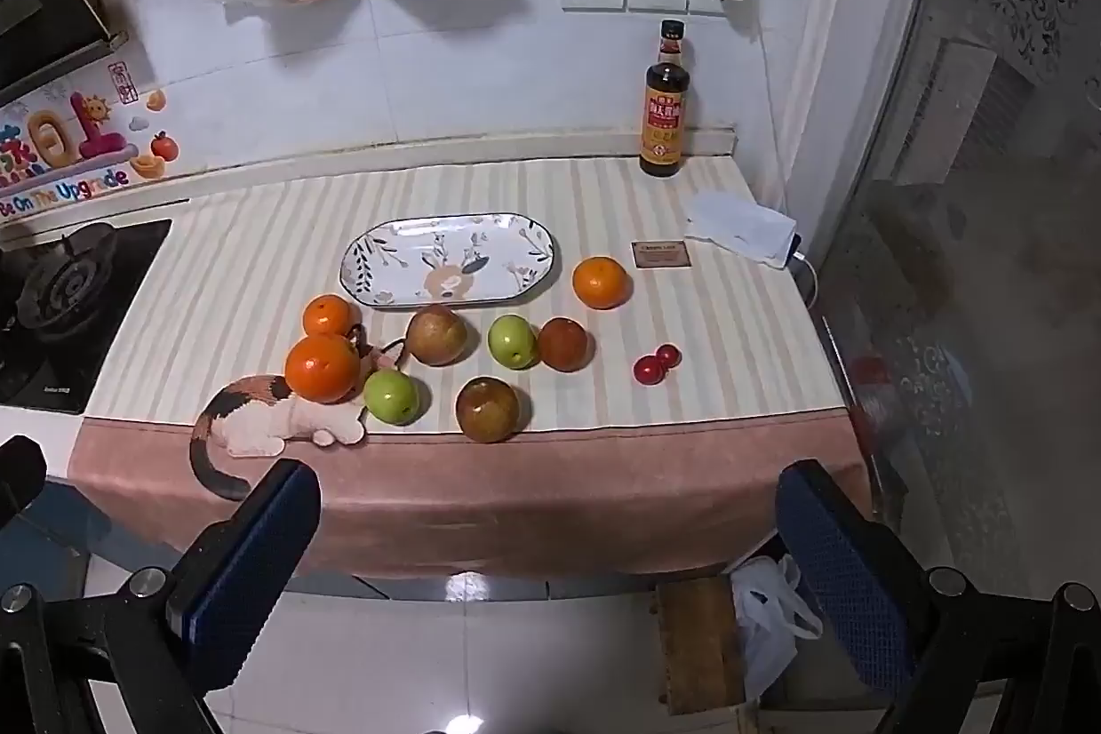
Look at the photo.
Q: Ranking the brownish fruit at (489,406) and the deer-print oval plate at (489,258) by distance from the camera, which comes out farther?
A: the deer-print oval plate
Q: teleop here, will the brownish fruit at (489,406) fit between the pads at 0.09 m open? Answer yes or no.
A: yes
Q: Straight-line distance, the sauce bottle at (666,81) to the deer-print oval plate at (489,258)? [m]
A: 0.351 m
